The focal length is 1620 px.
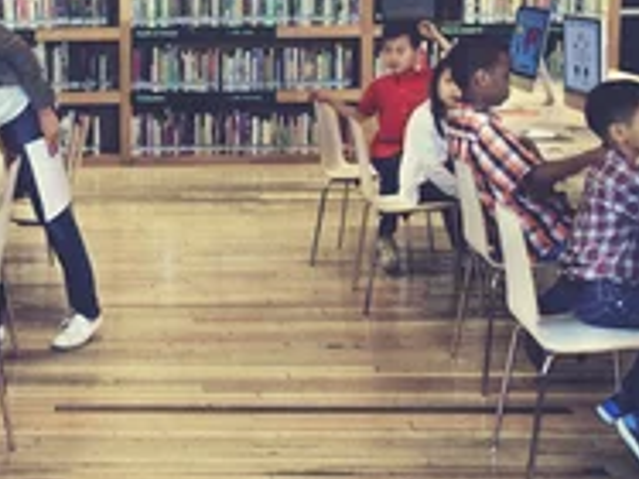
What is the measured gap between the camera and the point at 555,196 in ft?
15.8

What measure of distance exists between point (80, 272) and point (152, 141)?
3.97m

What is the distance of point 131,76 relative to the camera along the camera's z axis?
889 cm

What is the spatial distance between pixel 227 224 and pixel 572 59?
5.45 ft

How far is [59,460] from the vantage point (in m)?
3.99

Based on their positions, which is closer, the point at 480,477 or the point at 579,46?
the point at 480,477

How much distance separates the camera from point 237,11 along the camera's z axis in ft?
29.3

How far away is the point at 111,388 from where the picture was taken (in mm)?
4650

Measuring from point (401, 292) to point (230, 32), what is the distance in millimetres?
3322

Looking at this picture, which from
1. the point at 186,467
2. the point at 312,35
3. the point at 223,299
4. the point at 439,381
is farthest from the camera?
the point at 312,35

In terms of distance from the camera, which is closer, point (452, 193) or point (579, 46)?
point (452, 193)

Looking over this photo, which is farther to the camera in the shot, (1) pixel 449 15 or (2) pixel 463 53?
(1) pixel 449 15

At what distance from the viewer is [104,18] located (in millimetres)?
8830

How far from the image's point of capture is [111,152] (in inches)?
359

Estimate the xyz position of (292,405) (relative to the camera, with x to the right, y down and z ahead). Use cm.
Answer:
(-8, 45, 452)

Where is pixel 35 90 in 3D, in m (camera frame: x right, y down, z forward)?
(-0.86, -0.45, 4.89)

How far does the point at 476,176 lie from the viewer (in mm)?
4612

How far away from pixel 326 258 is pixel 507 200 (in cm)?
211

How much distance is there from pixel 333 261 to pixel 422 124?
113 centimetres

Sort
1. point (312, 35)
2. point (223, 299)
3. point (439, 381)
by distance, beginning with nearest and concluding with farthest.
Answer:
point (439, 381) → point (223, 299) → point (312, 35)

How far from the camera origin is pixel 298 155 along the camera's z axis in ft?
29.9

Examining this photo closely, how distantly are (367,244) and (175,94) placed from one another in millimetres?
2451

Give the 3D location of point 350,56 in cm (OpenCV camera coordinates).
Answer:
(17, -101, 904)
